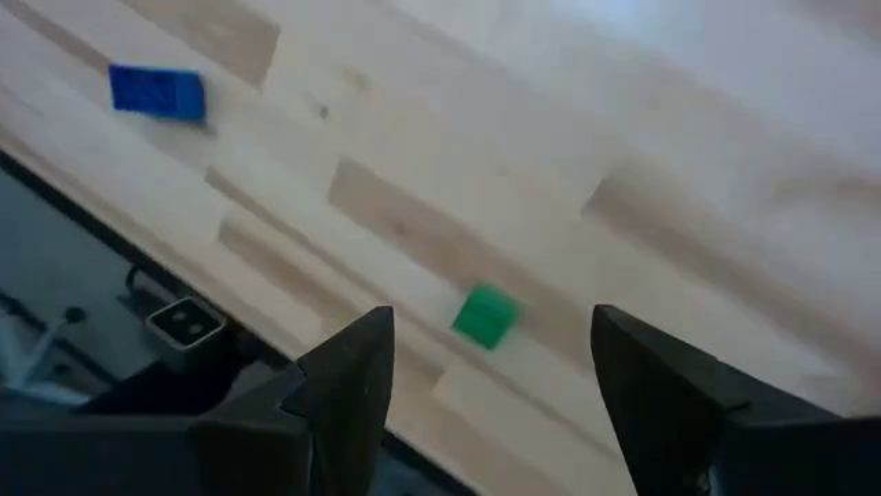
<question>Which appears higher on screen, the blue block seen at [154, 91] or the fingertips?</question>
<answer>The blue block seen at [154, 91] is higher in the image.</answer>
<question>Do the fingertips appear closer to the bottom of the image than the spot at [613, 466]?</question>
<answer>No.</answer>
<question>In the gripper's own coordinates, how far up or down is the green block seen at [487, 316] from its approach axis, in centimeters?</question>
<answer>You'd move 8.6 cm down.</answer>
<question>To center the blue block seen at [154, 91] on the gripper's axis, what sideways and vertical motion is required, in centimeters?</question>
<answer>It's 21.9 cm to the left and 5.1 cm up.</answer>
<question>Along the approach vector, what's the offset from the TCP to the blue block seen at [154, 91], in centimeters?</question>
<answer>Around 24.0 cm forward.</answer>
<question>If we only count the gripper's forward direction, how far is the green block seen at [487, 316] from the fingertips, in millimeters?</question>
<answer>161 mm in the pointing direction.</answer>
